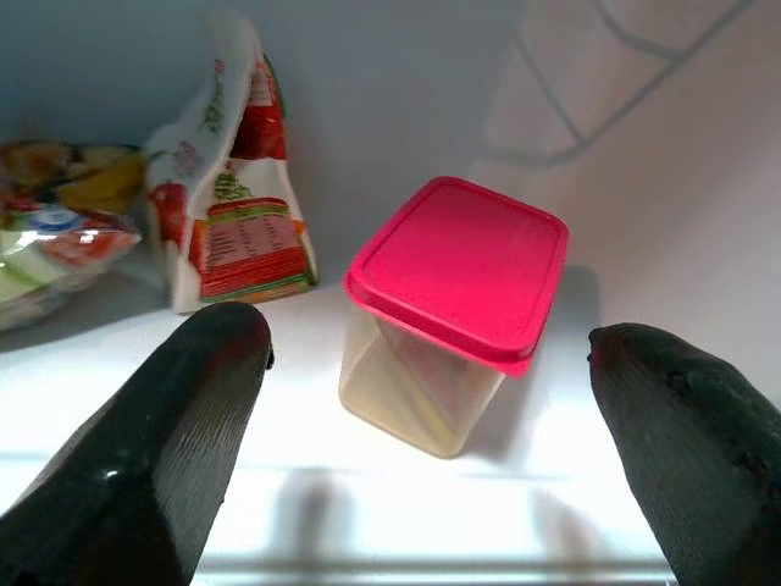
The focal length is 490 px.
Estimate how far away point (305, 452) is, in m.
0.171
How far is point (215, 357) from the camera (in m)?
0.075
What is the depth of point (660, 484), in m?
0.079
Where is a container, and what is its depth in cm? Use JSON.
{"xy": [452, 287], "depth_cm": 15.4}
